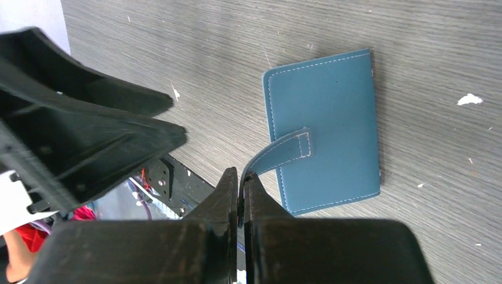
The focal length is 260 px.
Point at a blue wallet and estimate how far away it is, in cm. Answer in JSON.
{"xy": [321, 152], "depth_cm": 16.8}
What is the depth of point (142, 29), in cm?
32.0
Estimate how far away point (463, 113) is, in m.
0.150
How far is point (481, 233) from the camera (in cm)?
16.4
